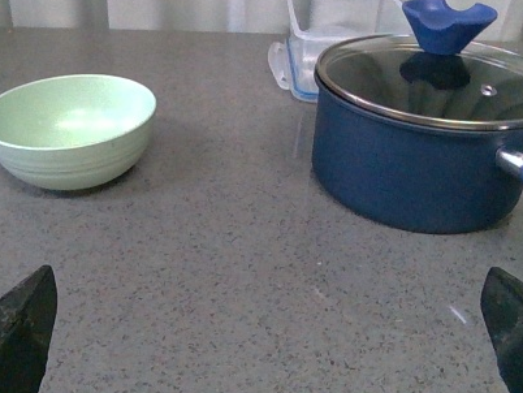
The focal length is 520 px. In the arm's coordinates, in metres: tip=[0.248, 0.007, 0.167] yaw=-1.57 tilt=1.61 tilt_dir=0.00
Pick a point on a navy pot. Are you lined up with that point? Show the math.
Navy pot: at (426, 151)
Where the gripper would land, going straight down: below the picture
Offset right in the picture: about 0.120 m
Offset up in the picture: about 0.212 m
Picture right, in the arm's axes = (cos(yaw), sin(yaw)) = (cos(-1.57), sin(-1.57)) = (0.001, -1.000)
Picture up, in the arm's axes = (-sin(yaw), cos(yaw)) = (1.000, 0.001)
Move = offset right * picture right + offset up * picture up = 0.120 * (0.001, -1.000) + 0.212 * (1.000, 0.001) = (0.212, -0.120) m
Goal = tip + move = (0.248, 0.007) + (0.212, -0.120) = (0.460, -0.113) m
Length of the move = sqrt(0.212^2 + (-0.120)^2) = 0.244 m
Lined up (within 0.02 m)? 0.244 >= 0.02, so no
